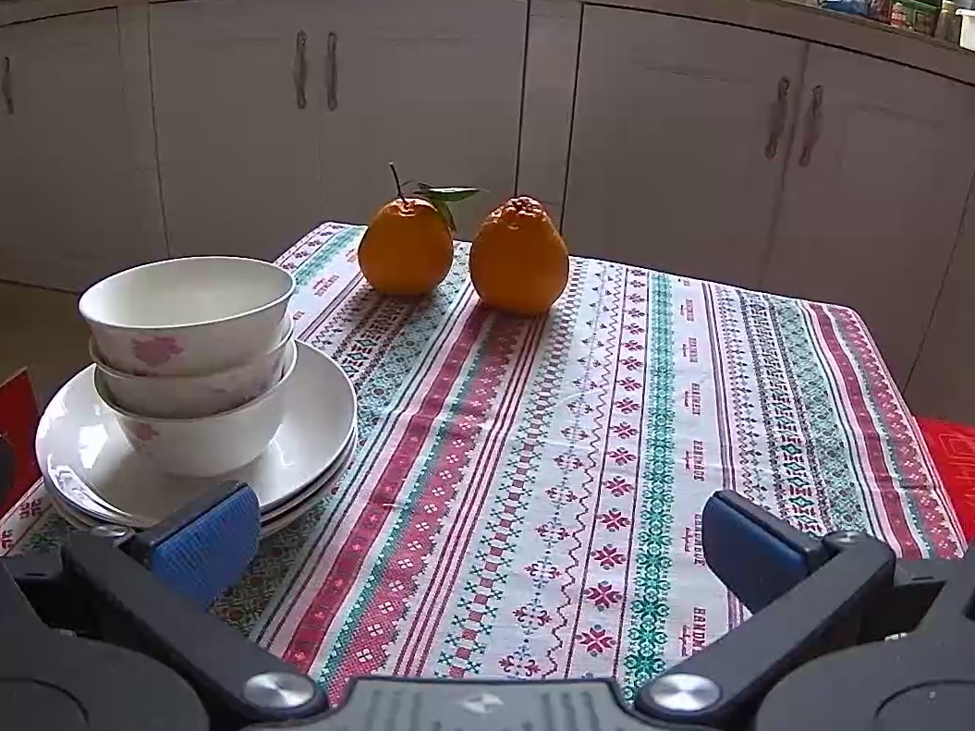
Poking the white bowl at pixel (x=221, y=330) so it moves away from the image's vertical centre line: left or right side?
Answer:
right
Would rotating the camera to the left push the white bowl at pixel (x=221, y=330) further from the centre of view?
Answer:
no
